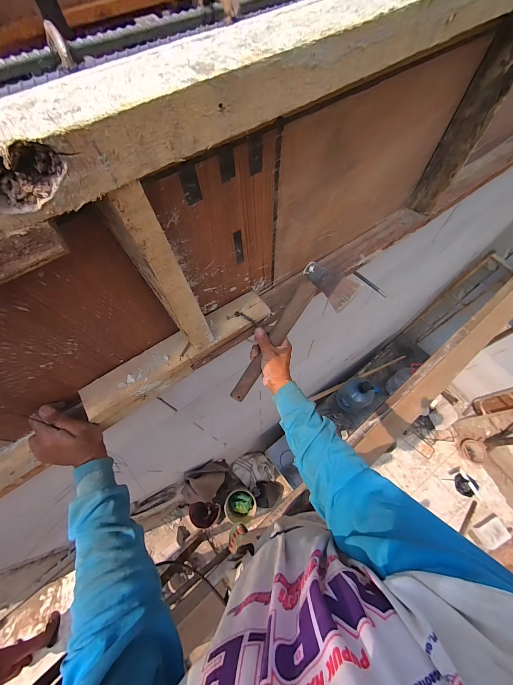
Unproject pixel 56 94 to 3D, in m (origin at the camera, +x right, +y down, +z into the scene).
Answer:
(-0.129, -0.159, 0.169)

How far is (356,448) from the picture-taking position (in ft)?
4.469

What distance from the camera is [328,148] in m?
0.361

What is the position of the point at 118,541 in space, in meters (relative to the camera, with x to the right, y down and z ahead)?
(-0.195, 0.281, 0.372)

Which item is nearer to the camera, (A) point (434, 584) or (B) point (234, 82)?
(B) point (234, 82)

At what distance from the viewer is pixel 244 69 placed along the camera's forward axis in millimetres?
184

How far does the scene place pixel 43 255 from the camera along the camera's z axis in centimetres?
19.5

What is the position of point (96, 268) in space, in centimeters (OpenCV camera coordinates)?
(-17.7, -8.2, 29.1)

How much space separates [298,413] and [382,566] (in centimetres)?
23.1

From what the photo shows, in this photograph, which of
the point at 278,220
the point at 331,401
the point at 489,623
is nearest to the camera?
the point at 489,623

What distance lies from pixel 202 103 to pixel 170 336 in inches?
13.54

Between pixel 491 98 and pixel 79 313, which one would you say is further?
pixel 491 98

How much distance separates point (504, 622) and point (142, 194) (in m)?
0.400

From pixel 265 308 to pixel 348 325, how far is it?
1.042m

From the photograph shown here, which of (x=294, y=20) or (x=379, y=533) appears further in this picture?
(x=379, y=533)

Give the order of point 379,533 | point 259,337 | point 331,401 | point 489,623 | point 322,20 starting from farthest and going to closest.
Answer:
point 331,401, point 259,337, point 379,533, point 322,20, point 489,623

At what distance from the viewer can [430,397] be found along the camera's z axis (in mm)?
1468

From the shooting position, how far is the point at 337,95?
1.008ft

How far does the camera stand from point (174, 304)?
1.086ft

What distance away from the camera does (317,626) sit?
225mm

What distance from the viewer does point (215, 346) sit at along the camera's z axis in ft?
1.544

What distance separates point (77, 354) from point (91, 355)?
0.84 inches

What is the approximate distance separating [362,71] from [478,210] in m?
1.588
